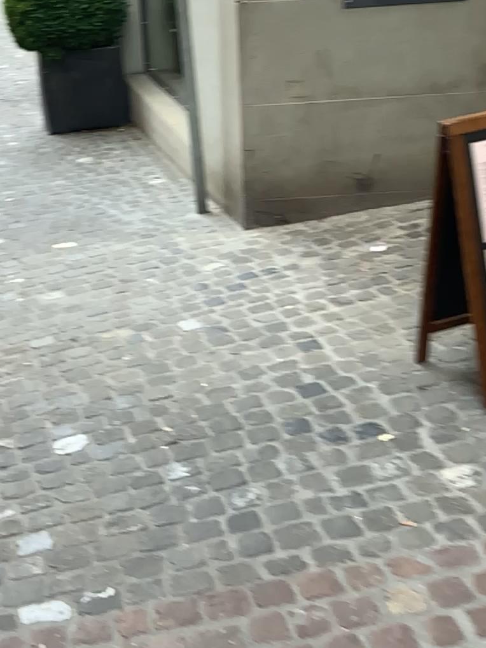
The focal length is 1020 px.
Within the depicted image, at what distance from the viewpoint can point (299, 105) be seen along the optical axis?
473 cm

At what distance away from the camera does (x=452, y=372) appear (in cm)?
327

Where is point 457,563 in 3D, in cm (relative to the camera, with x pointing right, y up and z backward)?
(50, -56, -241)

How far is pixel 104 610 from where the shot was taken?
2.35 metres

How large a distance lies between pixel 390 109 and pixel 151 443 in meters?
2.40

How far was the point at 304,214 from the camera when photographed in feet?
16.2

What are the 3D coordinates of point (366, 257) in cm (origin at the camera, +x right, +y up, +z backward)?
(53, 29, -436)

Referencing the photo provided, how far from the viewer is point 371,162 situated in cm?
488

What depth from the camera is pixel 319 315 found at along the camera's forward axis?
3.81m

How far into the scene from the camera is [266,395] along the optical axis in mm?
3245

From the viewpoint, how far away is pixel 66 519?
271 cm

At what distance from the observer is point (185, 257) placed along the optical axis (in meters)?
4.59

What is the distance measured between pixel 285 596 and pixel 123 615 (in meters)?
0.37

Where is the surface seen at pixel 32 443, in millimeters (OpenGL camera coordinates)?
(-642, -365, -3095)
